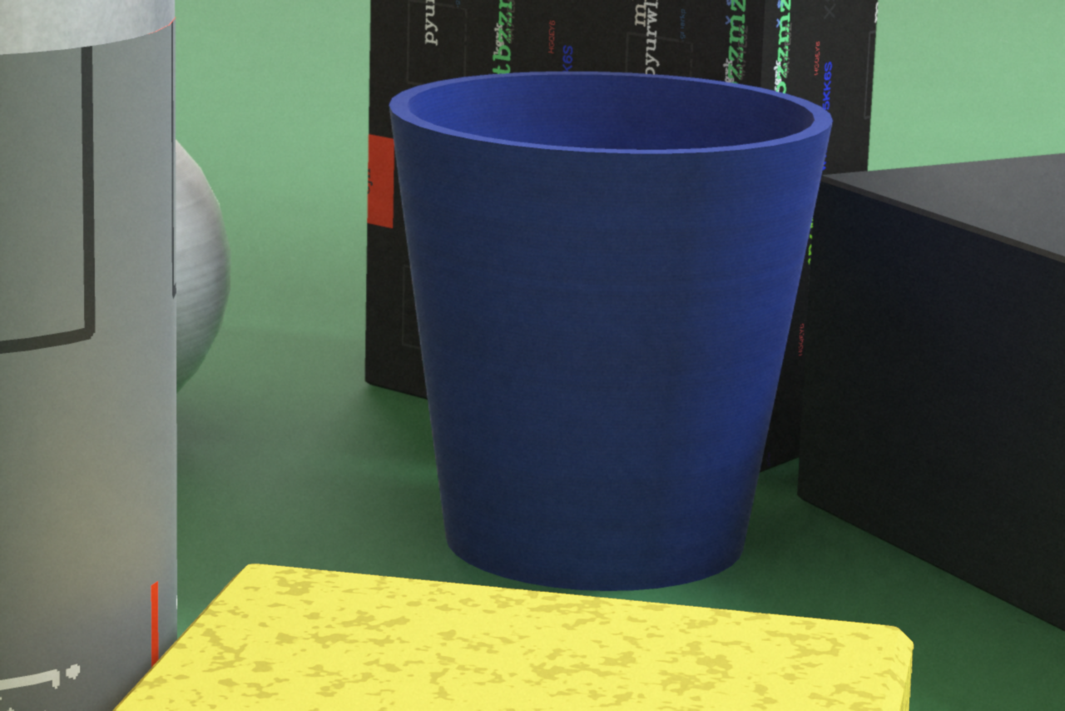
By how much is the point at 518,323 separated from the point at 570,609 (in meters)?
0.083

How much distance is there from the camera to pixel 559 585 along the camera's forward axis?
483 mm

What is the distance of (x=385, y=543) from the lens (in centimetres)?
50.2

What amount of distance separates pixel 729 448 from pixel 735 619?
9.2 centimetres

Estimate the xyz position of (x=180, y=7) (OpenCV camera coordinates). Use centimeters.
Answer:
(-13.3, -13.1, 108.9)

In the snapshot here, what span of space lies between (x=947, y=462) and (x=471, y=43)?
0.443 feet

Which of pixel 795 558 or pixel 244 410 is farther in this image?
pixel 244 410

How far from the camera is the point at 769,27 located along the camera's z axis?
521 millimetres

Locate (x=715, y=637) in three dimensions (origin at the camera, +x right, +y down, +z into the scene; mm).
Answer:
(25, 38, 385)

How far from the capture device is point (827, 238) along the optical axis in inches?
20.30

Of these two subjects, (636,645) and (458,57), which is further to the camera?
(458,57)

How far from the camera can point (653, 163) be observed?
452 mm

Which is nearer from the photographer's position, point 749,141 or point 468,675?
point 468,675

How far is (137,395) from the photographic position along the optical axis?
38.0 cm

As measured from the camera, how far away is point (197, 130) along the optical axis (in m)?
0.858

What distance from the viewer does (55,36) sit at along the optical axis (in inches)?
14.01

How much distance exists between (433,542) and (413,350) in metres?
0.091

